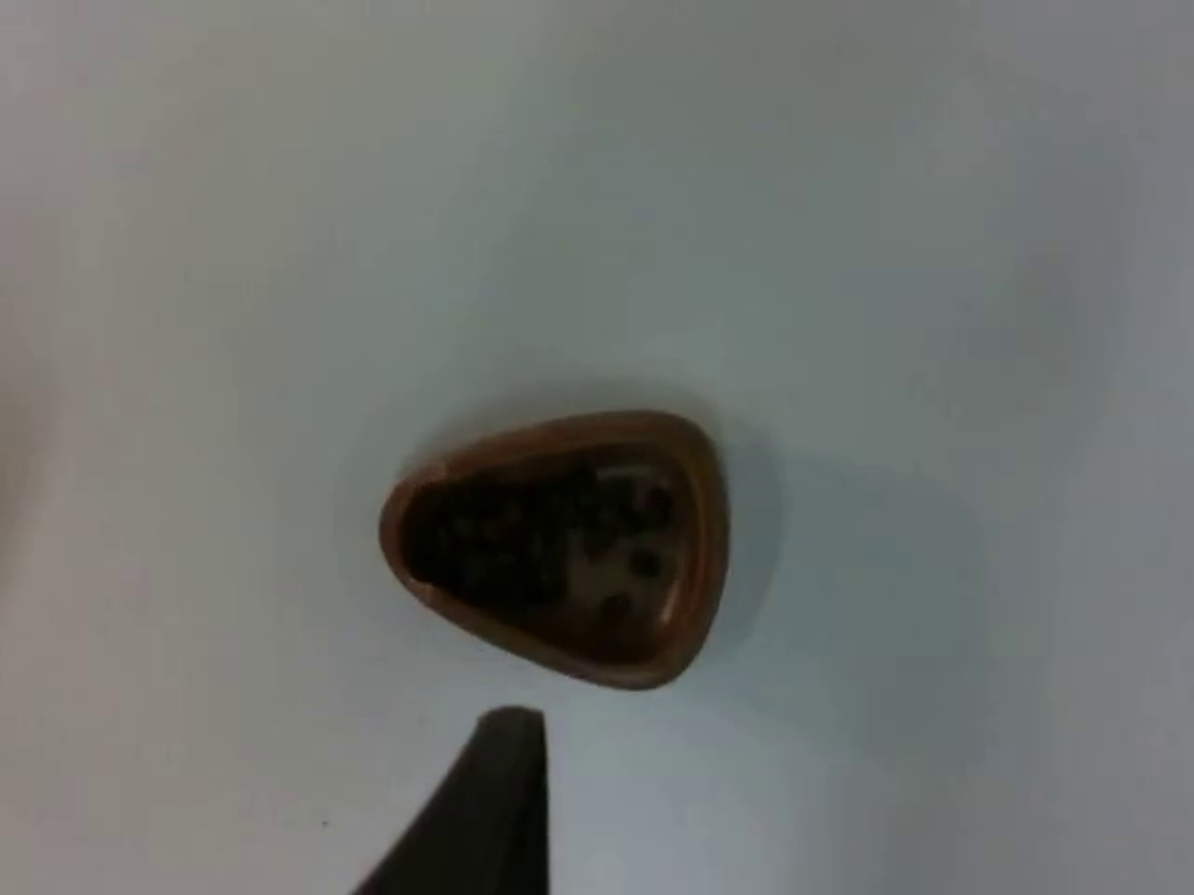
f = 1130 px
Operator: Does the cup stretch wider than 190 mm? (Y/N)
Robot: N.
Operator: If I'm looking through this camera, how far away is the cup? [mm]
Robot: About 317 mm.
